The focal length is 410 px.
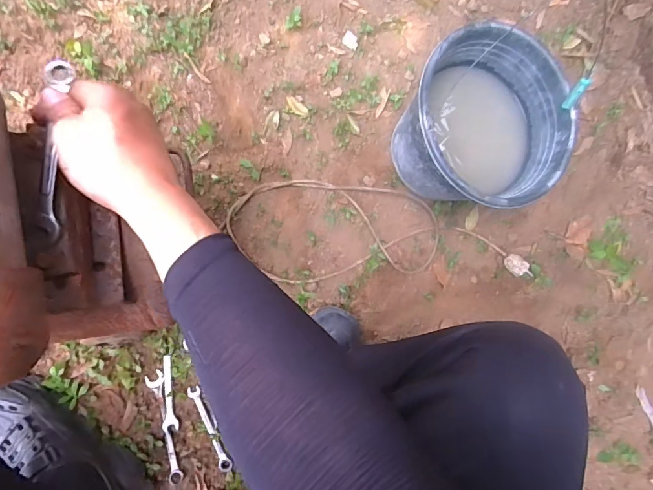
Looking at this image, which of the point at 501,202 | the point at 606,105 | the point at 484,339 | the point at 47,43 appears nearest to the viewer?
the point at 484,339

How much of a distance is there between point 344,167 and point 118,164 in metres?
0.525

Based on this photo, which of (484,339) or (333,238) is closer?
(484,339)

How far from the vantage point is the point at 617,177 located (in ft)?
2.809

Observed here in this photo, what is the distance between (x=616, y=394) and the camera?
857 mm

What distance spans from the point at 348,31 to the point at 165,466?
831 millimetres

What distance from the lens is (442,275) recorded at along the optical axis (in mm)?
800

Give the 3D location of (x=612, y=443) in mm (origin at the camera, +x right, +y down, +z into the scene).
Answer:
(583, 405, 839)

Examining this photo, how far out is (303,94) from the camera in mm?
760

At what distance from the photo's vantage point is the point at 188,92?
0.715 m

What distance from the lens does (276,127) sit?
747 mm

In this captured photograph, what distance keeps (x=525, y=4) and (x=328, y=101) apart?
46.1 cm

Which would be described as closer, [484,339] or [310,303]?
[484,339]

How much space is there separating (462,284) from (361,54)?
48.3 cm

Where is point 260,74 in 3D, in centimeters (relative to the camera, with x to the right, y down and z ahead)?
(-12.0, -31.0, 74.6)

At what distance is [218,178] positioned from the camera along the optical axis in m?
0.719

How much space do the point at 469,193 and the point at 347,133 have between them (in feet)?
0.892

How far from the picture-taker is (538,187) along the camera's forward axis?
2.072ft

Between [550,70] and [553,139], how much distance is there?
105mm

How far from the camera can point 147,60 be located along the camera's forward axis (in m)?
0.705

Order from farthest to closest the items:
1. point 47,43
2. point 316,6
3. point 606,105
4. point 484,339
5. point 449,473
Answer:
1. point 606,105
2. point 316,6
3. point 47,43
4. point 484,339
5. point 449,473

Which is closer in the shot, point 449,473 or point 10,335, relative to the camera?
point 10,335

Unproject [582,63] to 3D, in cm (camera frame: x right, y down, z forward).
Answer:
(51.6, -36.6, 83.1)
